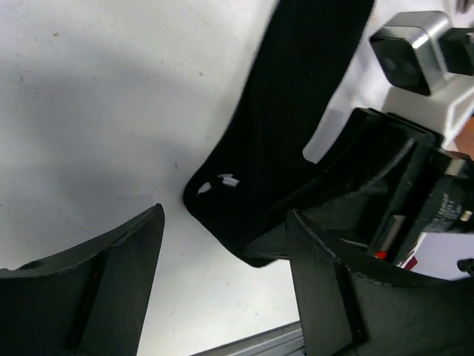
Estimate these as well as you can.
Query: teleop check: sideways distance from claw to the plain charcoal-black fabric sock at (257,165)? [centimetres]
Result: right by 2.0
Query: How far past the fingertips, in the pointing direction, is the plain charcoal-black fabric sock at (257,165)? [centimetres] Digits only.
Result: 5.0
